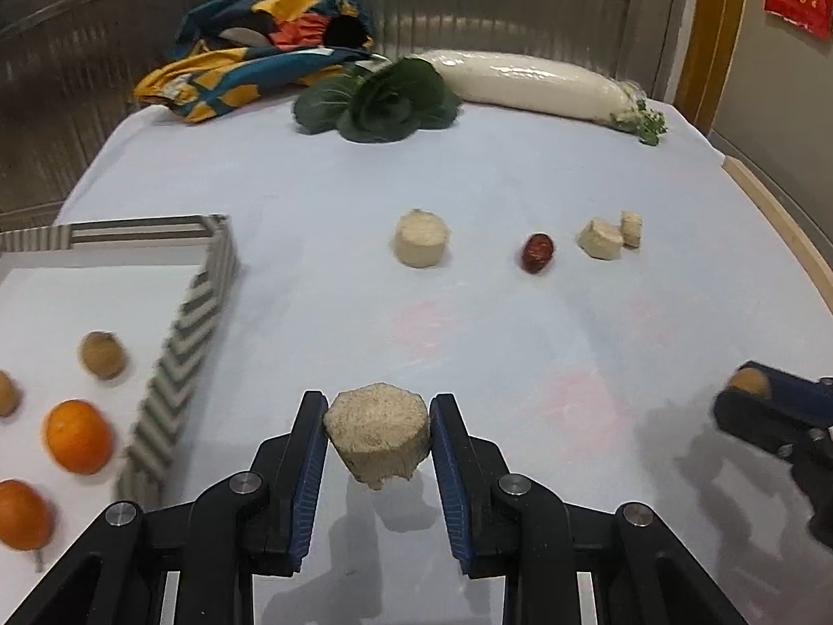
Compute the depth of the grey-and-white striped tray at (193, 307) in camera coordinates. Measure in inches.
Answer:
7 in
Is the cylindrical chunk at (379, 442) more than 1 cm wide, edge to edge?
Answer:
Yes
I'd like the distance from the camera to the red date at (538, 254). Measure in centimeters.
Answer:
24 cm
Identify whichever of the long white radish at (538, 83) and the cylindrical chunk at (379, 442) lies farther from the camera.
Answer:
The long white radish
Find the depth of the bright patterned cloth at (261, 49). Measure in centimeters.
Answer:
42 cm
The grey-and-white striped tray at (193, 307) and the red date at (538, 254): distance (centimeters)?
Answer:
19 cm
